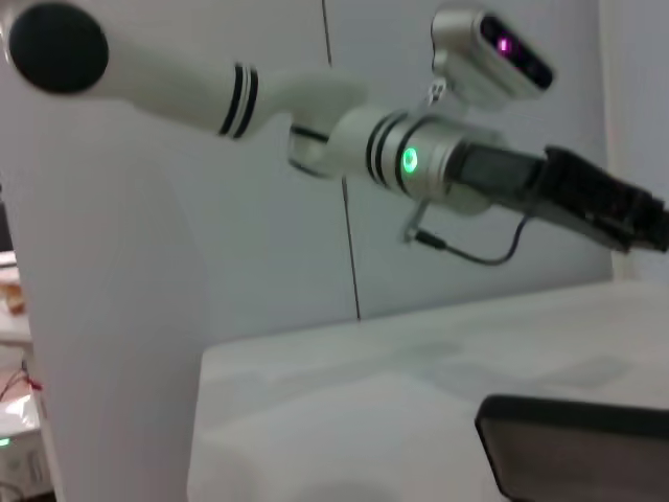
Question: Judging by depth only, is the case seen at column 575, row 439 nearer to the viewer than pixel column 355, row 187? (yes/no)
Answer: Yes.

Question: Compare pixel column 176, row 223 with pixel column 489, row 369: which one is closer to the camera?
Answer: Pixel column 489, row 369.

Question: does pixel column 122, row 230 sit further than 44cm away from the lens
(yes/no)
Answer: Yes.

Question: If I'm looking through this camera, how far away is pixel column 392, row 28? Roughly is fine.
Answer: 75cm.

